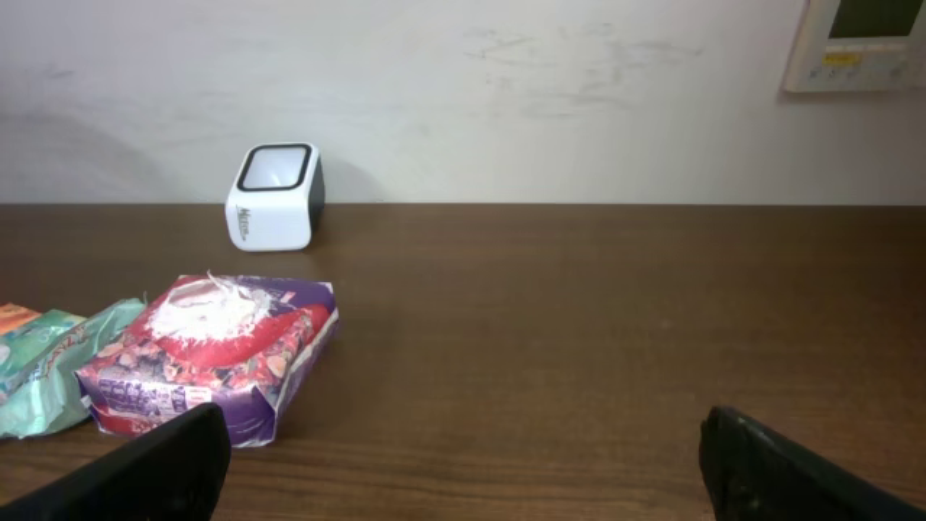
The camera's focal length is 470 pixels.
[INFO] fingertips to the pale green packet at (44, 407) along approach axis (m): 0.146
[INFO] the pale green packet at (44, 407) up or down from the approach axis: down
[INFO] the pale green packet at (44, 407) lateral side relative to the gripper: left
